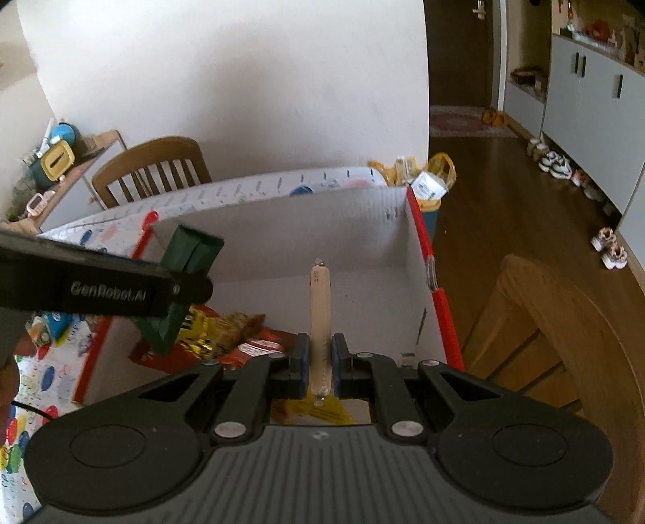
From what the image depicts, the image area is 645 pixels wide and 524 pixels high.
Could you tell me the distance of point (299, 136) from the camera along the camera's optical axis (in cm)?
108.6

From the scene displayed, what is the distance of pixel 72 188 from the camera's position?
771 millimetres

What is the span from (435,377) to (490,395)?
17 millimetres

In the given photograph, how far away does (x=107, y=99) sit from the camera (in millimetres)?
877

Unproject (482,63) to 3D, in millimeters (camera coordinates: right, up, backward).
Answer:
(1437, 1820, -1904)

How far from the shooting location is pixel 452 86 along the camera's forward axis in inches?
83.58

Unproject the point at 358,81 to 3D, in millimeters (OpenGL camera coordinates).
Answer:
(138, 664, -911)

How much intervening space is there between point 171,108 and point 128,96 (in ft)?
0.70

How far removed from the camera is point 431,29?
175.0 cm

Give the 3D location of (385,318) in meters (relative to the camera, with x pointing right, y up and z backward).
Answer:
(0.066, -0.048, -0.291)

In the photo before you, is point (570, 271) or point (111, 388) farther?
point (570, 271)

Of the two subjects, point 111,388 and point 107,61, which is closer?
point 111,388

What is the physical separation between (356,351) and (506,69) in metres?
2.81

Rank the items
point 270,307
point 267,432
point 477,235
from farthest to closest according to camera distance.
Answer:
point 477,235 → point 270,307 → point 267,432

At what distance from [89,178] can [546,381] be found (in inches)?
53.91

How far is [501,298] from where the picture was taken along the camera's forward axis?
1.068 ft

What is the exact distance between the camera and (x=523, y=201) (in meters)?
1.42

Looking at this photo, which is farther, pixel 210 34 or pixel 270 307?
pixel 210 34

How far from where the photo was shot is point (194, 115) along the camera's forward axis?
3.262 feet

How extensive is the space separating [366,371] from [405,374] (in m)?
0.01

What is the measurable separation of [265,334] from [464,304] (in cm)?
105.2

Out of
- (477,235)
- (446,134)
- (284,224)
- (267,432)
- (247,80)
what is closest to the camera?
(267,432)

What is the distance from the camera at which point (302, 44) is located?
0.81m
